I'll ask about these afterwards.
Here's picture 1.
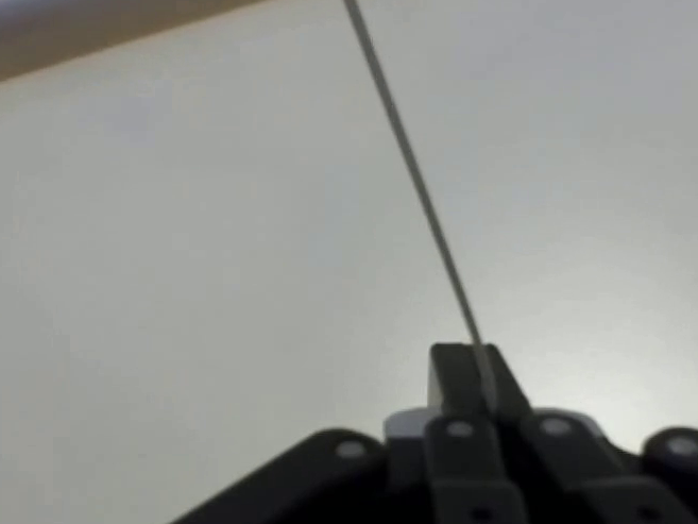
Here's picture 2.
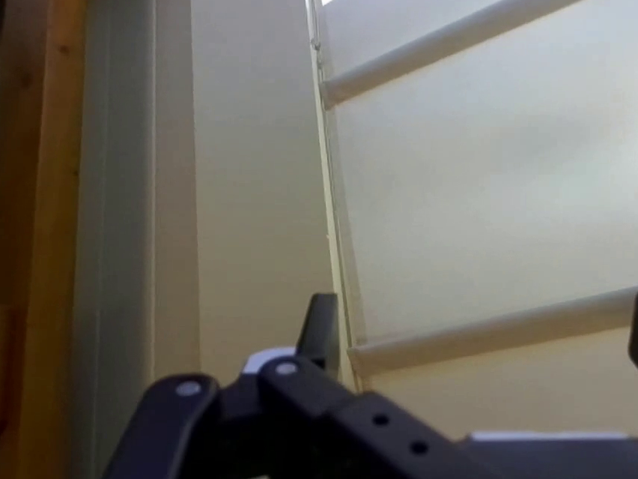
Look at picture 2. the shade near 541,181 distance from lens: 14.3 inches
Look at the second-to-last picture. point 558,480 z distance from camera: 4.4 inches
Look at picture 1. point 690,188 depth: 8.7 inches
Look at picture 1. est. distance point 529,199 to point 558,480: 4.9 inches
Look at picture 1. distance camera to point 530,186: 8.8 inches
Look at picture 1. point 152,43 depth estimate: 9.1 inches
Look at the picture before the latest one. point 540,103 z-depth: 8.9 inches
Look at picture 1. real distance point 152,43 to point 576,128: 4.9 inches
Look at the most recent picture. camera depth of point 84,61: 23.3 inches
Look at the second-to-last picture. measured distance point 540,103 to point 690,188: 1.9 inches
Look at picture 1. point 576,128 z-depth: 8.8 inches
